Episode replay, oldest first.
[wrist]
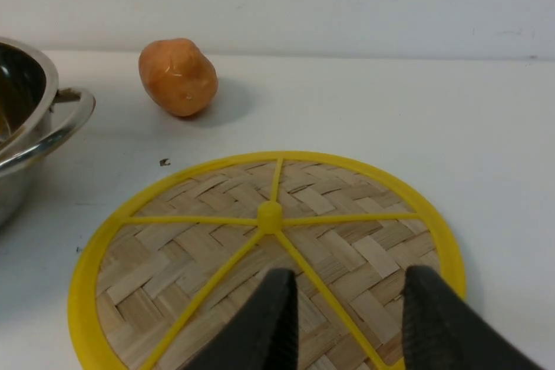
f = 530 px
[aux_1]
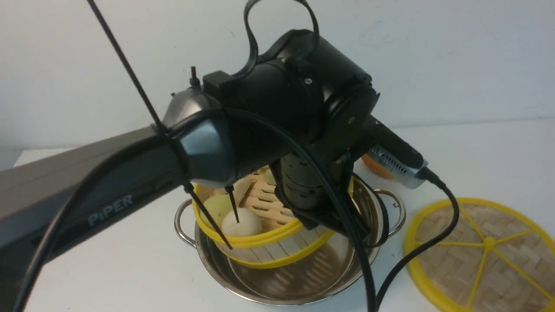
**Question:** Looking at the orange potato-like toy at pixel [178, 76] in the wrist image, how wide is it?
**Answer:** Around 7.2 cm

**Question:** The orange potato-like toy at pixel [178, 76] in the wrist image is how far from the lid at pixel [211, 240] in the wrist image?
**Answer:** Around 17.5 cm

